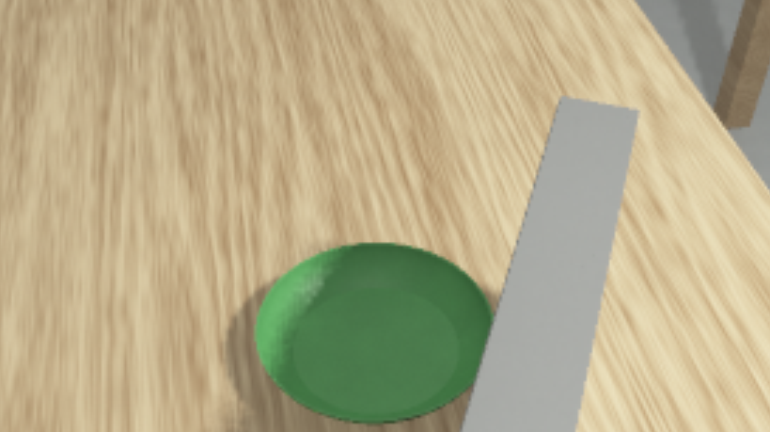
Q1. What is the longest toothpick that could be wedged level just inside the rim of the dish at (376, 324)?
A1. 9 cm

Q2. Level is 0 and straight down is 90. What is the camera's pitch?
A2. 42°

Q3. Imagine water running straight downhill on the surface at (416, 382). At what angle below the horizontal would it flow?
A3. 0°

